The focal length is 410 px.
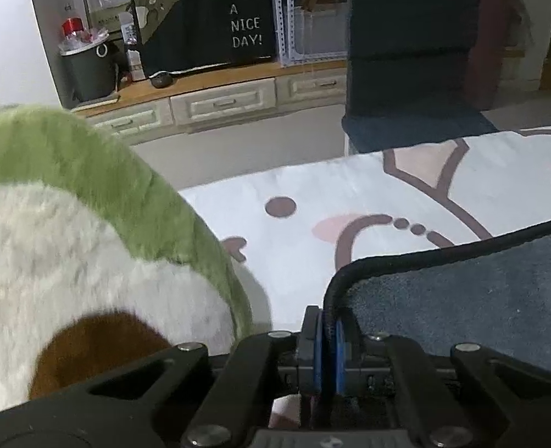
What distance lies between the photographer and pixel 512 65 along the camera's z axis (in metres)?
1.956

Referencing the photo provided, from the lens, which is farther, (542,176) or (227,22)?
(227,22)

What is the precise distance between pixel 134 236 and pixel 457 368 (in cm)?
13.6

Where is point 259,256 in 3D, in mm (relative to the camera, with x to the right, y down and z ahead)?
(-12, 23, 293)

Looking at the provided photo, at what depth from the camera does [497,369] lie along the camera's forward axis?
79 millimetres

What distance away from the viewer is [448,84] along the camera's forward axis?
3.419 ft

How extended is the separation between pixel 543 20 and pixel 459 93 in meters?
1.412

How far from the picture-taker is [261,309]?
0.261m

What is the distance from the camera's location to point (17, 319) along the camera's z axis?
13.6 centimetres

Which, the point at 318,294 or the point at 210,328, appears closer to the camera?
the point at 210,328

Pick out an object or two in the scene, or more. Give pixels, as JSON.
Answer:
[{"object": "plush microfibre towel", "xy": [539, 303]}]

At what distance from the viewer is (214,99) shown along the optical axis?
183.3cm

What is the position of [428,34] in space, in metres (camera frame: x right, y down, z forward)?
(0.379, -0.488, 0.915)

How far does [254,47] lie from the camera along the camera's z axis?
1778mm

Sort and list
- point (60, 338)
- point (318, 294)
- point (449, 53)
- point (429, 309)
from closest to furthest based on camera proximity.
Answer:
point (60, 338) → point (429, 309) → point (318, 294) → point (449, 53)

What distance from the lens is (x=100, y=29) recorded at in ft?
5.539

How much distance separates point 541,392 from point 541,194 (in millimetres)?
312

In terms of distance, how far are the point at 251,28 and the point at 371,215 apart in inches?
65.58
